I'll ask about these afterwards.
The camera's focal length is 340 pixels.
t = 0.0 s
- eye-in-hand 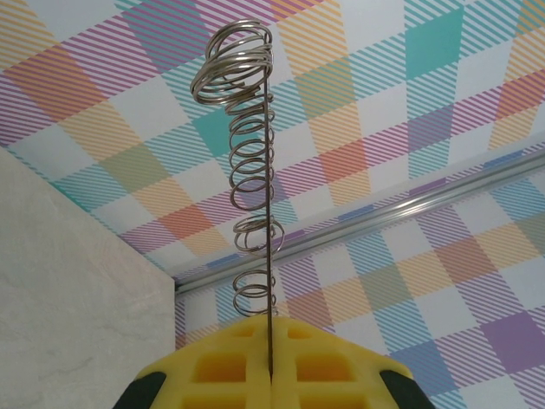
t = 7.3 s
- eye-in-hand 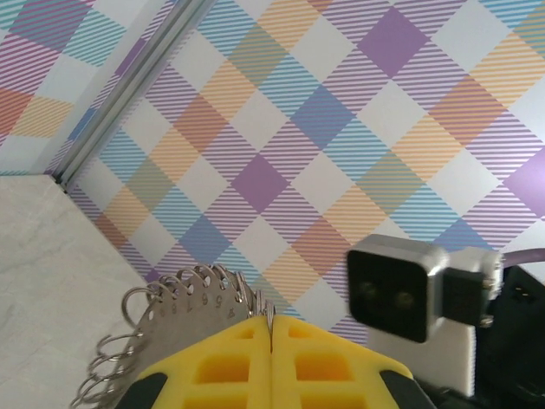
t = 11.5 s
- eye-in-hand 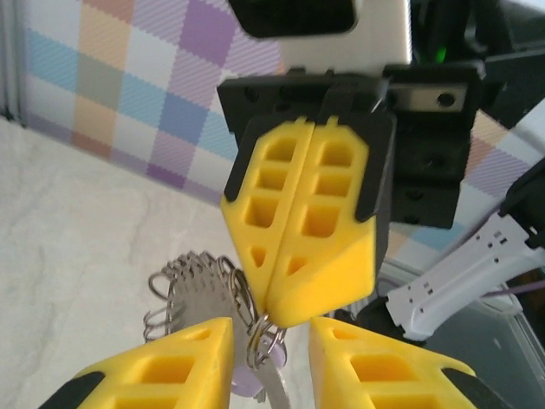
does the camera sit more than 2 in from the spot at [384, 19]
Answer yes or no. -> yes
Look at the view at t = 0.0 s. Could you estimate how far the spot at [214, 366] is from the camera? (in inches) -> 2.8
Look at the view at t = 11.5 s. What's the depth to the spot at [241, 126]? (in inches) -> 6.0
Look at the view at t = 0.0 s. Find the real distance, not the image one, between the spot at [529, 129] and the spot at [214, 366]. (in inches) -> 34.7
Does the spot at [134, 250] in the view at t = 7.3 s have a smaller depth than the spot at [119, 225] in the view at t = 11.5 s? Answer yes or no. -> no
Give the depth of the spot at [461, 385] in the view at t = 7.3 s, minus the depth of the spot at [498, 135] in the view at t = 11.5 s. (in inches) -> -18.9
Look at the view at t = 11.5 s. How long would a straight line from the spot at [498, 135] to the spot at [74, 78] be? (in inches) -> 32.6
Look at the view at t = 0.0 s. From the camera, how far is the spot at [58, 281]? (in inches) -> 19.5
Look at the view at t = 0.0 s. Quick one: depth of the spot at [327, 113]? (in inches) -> 23.2
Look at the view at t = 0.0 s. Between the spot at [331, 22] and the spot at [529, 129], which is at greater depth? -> spot at [529, 129]
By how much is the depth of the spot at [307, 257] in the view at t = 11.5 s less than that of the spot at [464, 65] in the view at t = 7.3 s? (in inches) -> 19.1
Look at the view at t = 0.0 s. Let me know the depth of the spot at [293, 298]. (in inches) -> 31.5
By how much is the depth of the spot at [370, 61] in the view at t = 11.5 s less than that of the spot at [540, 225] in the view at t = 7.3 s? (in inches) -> 17.9
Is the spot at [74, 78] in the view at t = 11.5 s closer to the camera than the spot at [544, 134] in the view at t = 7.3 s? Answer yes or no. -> no
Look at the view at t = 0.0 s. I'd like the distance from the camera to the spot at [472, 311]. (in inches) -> 26.1
